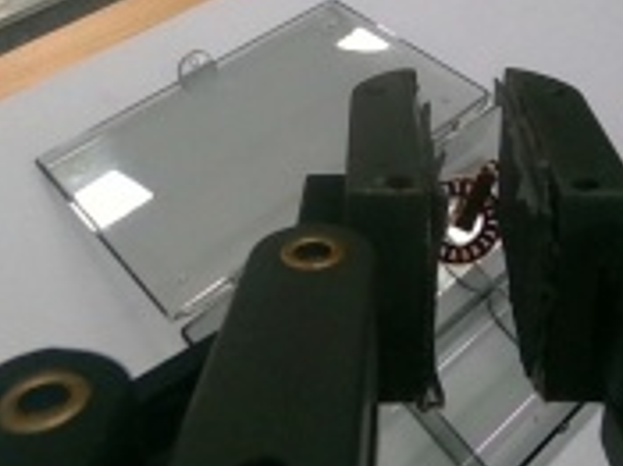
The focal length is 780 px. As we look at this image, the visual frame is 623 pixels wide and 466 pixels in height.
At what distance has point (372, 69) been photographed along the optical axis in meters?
0.42

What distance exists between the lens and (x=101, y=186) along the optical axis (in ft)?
1.24

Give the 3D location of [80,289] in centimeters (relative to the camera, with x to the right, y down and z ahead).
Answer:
(-10.0, 2.4, 35.7)

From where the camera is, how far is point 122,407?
6.4 centimetres

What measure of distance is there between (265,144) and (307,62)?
5.8cm

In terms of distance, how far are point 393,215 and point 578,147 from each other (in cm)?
2.4

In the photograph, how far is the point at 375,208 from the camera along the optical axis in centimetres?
8.1

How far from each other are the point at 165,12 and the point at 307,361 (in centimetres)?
40.9

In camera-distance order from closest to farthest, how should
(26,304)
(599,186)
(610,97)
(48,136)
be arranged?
(599,186), (26,304), (48,136), (610,97)

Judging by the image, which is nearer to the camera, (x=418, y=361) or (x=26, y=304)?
(x=418, y=361)

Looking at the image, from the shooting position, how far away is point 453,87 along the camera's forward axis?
1.342ft

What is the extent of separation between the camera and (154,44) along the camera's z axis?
42.2 cm

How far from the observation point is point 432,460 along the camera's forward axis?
33.1 cm

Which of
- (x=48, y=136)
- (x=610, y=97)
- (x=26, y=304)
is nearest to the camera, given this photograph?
(x=26, y=304)

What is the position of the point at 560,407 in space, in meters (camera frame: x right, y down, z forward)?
(0.112, 0.078, 0.343)

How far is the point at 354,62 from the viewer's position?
16.60 inches

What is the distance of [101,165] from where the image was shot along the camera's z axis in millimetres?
382

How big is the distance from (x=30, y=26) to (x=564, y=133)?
4.059 feet

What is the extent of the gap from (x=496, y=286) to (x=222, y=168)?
145 millimetres

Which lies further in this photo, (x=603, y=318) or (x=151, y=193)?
(x=151, y=193)

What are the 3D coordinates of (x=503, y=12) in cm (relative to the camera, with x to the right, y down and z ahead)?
(11.7, -13.4, 45.0)

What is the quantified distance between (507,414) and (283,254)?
0.950 ft
